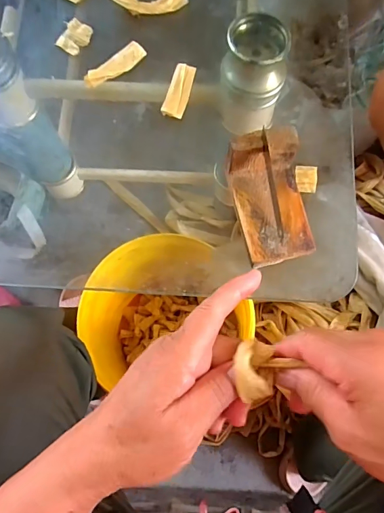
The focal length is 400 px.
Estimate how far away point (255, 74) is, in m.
0.471
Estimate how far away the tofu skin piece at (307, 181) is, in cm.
40.1
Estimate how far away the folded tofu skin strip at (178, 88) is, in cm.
41.6
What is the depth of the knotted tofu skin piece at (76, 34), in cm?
43.1
